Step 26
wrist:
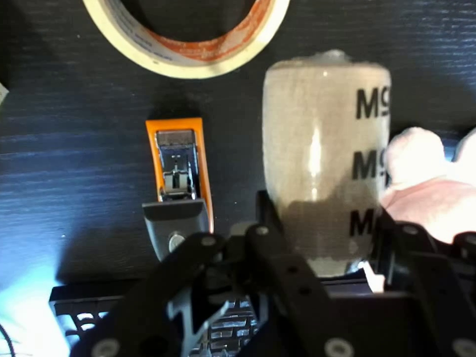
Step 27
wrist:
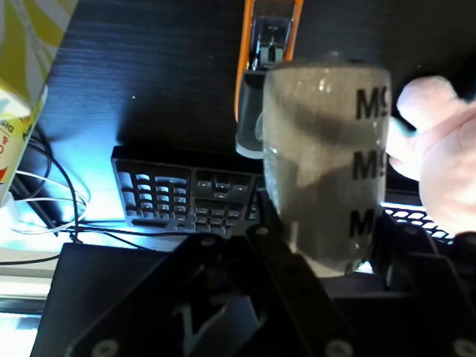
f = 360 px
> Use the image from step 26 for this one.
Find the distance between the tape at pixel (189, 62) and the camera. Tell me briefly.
19.2 centimetres, roughly.
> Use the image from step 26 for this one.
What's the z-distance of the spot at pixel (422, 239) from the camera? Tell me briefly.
Estimated at 12.0 centimetres.
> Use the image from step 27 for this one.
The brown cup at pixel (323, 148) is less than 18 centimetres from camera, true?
yes
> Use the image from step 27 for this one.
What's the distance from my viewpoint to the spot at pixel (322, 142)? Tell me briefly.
That's 12.8 centimetres.
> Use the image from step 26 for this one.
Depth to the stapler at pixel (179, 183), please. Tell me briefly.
Maybe 21.3 centimetres.
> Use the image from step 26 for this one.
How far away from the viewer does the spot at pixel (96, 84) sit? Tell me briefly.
Somewhere near 21.8 centimetres.
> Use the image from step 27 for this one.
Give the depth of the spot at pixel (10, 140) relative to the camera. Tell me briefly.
It's roughly 25.3 centimetres from the lens.
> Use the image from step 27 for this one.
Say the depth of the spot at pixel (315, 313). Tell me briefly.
Close to 7.9 centimetres.
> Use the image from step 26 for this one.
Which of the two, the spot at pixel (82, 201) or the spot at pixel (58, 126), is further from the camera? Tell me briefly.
The spot at pixel (82, 201) sits farther back.
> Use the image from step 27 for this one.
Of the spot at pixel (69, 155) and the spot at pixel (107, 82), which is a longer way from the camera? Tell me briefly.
Looks like the spot at pixel (69, 155).
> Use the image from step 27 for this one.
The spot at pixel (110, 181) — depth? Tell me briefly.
Looks like 45.4 centimetres.
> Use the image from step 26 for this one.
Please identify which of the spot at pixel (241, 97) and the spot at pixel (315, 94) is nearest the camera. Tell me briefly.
That's the spot at pixel (315, 94).
